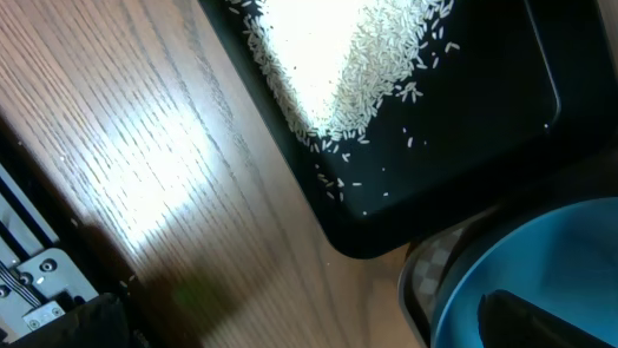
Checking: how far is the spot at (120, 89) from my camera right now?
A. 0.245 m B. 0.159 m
A.
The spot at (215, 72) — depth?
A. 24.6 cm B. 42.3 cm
A.
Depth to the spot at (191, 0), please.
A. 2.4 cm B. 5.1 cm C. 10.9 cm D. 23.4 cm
D.
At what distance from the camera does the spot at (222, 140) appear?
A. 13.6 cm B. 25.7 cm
B.
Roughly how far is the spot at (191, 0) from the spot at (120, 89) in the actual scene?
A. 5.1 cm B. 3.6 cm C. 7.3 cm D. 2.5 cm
C.
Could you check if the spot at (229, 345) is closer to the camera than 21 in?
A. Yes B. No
A.
